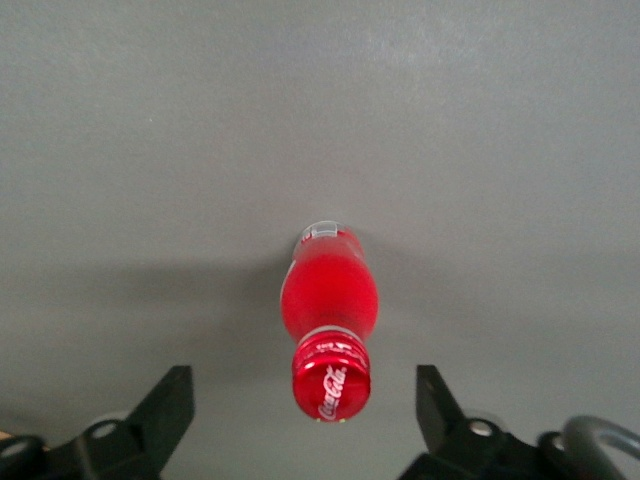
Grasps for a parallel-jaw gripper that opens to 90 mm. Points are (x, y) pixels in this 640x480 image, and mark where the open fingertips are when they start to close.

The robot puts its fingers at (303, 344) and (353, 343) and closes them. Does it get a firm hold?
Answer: No

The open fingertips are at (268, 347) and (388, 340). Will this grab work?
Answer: Yes

